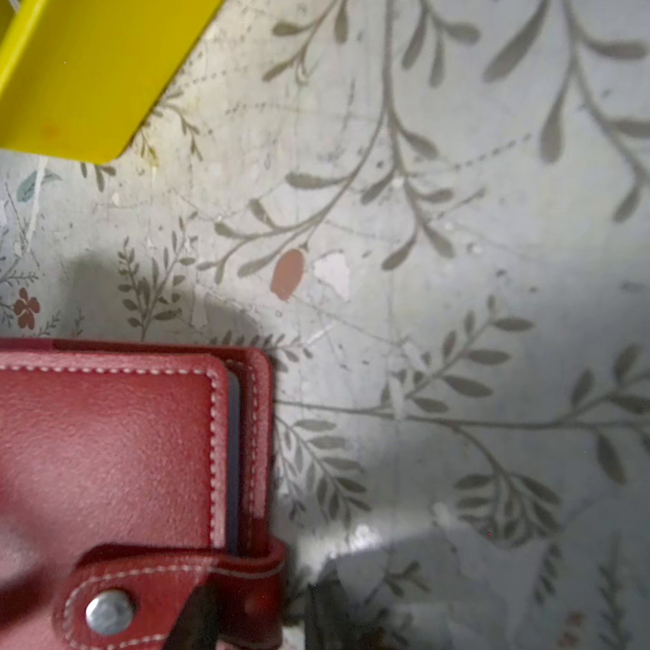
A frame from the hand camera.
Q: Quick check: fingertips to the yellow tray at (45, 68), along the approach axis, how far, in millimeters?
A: About 32 mm
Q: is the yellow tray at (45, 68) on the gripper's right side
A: No
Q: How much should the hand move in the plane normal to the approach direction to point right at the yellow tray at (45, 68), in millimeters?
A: Left 43 mm, up 99 mm
